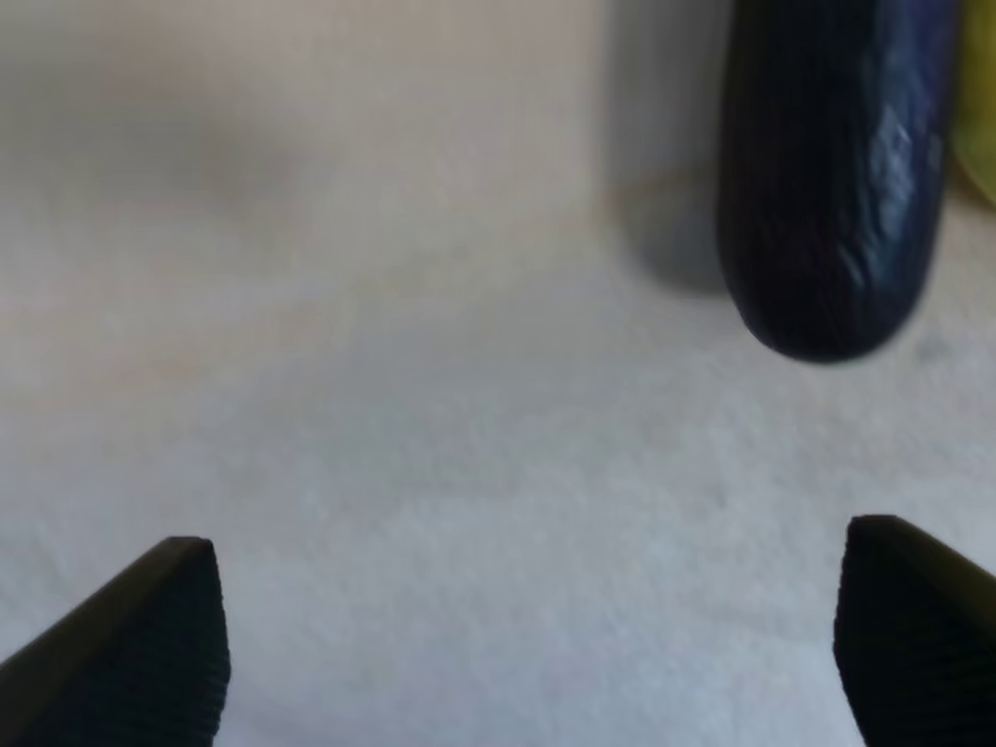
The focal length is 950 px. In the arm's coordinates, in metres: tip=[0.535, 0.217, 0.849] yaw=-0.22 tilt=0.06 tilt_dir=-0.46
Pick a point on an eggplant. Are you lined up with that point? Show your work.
Eggplant: at (838, 100)
Going straight down, the gripper lands at: (483, 297)
Offset right in the image ~ 0.062 m
Offset up in the image ~ 0.048 m
Image right, in the arm's axes = (cos(yaw), sin(yaw)) = (cos(-0.22), sin(-0.22)) = (0.976, -0.218)
Image up, in the arm's axes = (-sin(yaw), cos(yaw)) = (0.218, 0.976)
Move = offset right * image right + offset up * image up = 0.062 * (0.976, -0.218) + 0.048 * (0.218, 0.976) = (0.071, 0.033) m
Target = tip + move = (0.535, 0.217) + (0.071, 0.033) = (0.606, 0.250) m
Distance to move = sqrt(0.071**2 + 0.033**2) = 0.078 m
Lined up (within 0.02 m)? 0.078 >= 0.02, so no
